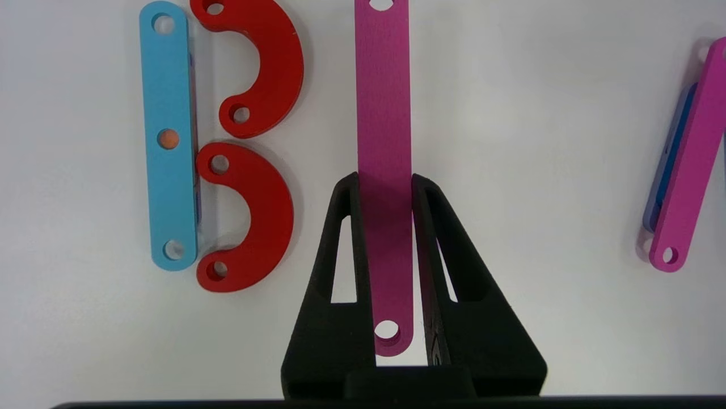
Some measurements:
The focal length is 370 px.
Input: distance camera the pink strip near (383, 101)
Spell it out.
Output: Twelve centimetres
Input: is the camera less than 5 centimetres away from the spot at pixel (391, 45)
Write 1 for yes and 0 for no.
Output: 0
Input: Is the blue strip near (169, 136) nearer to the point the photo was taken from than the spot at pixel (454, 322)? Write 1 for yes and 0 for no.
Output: 0
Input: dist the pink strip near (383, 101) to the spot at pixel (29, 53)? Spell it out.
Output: Seventeen centimetres
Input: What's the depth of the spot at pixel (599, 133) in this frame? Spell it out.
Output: Twenty centimetres
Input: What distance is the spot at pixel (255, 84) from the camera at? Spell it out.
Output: Seventeen centimetres
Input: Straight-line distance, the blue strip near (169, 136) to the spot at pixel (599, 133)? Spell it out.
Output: Twenty-two centimetres
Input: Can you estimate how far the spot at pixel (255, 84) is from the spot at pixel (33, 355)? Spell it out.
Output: Seventeen centimetres
